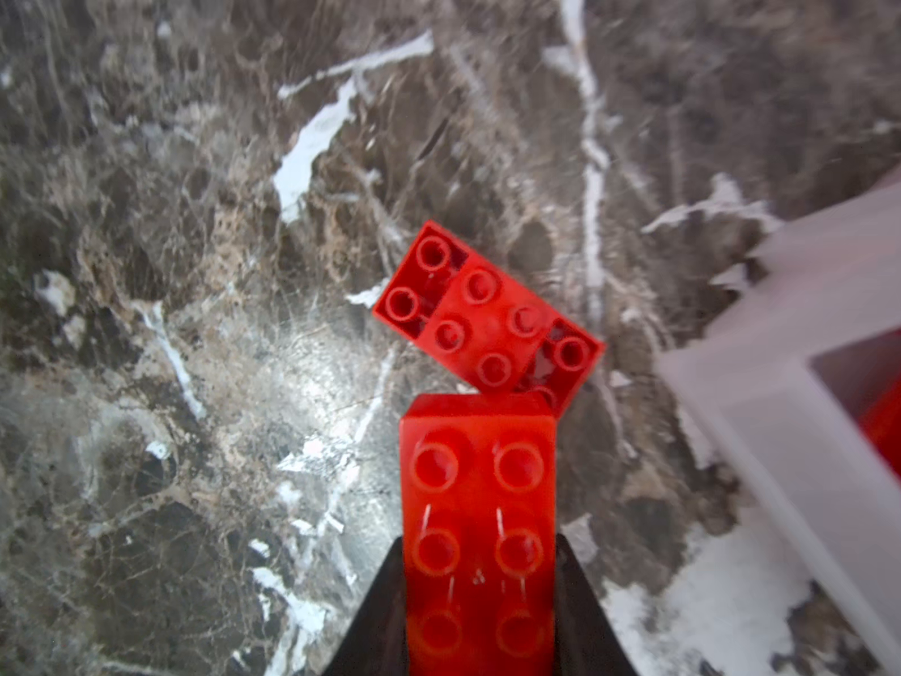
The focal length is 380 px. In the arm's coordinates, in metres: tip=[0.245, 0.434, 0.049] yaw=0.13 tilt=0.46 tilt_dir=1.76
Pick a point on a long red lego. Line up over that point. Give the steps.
Long red lego: at (479, 518)
Spot straight below the gripper: (475, 557)
Offset right in the image: about 0.000 m
Offset up in the image: about 0.018 m
Image right, in the arm's axes = (cos(yaw), sin(yaw)) = (cos(0.13), sin(0.13)) = (0.992, 0.130)
Image up, in the arm's axes = (-sin(yaw), cos(yaw)) = (-0.130, 0.992)
Move = offset right * image right + offset up * image up = 0.000 * (0.992, 0.130) + 0.018 * (-0.130, 0.992) = (-0.002, 0.018) m
Target = tip + move = (0.245, 0.434) + (-0.002, 0.018) = (0.243, 0.452) m
Length of the move = sqrt((-0.002)^2 + 0.018^2) = 0.018 m
Lined up already (within 0.02 m)? 0.018 < 0.02, so yes
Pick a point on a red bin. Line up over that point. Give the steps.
Red bin: at (757, 375)
Spot straight below the gripper: (475, 557)
Offset right in the image: about 0.063 m
Offset up in the image: about 0.044 m
Image right, in the arm's axes = (cos(yaw), sin(yaw)) = (cos(0.13), sin(0.13)) = (0.992, 0.130)
Image up, in the arm's axes = (-sin(yaw), cos(yaw)) = (-0.130, 0.992)
Move = offset right * image right + offset up * image up = 0.063 * (0.992, 0.130) + 0.044 * (-0.130, 0.992) = (0.057, 0.052) m
Target = tip + move = (0.245, 0.434) + (0.057, 0.052) = (0.302, 0.486) m
Length of the move = sqrt(0.057^2 + 0.052^2) = 0.077 m
Lined up already (within 0.02 m)? 0.077 >= 0.02, so no
